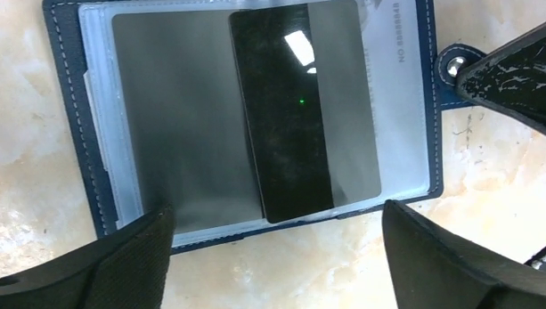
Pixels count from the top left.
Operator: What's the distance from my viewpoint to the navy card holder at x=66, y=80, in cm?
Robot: 14 cm
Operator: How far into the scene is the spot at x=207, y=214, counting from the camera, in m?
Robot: 0.16 m
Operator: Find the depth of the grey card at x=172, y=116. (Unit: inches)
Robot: 6 in
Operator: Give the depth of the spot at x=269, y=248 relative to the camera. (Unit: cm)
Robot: 18 cm
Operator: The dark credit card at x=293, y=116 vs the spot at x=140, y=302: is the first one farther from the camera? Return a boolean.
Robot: true
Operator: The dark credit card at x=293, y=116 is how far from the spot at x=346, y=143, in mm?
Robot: 27 mm
